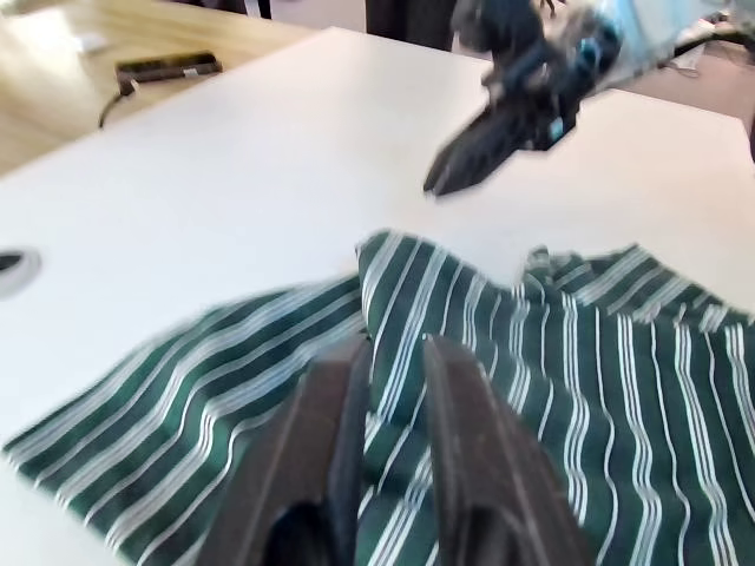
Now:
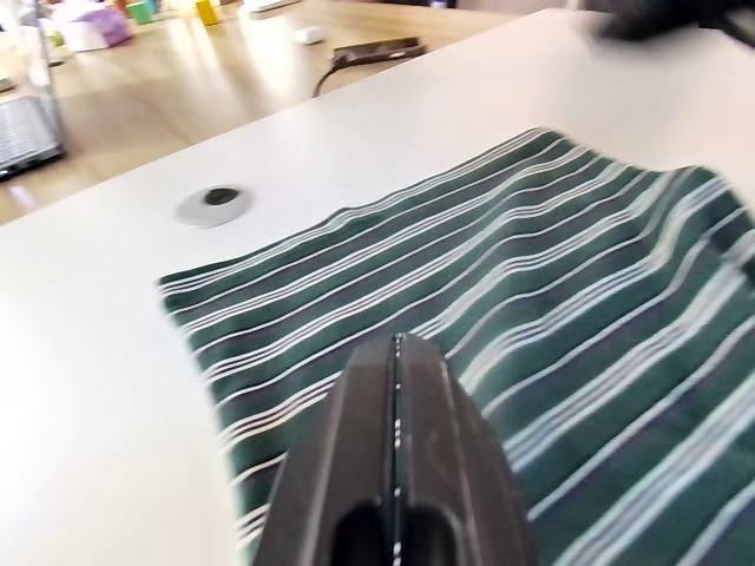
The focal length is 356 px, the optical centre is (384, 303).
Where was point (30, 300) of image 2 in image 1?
out of view
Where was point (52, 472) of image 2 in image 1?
out of view
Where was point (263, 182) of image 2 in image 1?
[52, 239]
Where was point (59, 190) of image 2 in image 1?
out of view
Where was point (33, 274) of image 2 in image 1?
out of view
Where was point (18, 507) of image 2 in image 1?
out of view
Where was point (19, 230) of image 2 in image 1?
out of view
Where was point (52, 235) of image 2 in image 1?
out of view
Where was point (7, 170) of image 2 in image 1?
out of view
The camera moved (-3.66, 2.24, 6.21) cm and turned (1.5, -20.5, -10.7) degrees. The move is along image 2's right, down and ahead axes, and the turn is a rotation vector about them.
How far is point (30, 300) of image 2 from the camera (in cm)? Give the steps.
In image 1: out of view, so can't triangulate
Depth ≈ 25.0 cm
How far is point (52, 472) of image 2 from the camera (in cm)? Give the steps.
In image 1: out of view, so can't triangulate
Depth ≈ 16.5 cm
